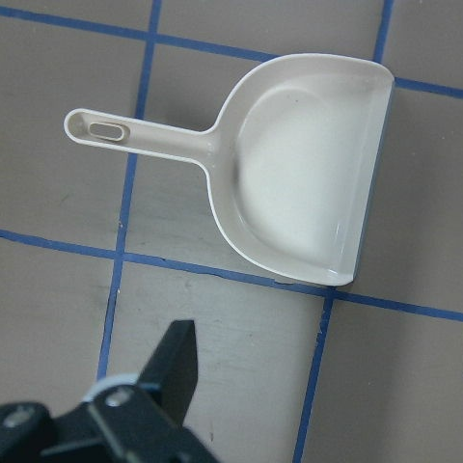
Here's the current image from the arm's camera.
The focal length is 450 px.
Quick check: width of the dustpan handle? 33 mm
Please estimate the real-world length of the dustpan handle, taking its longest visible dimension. 149 mm
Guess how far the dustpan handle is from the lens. 447 mm
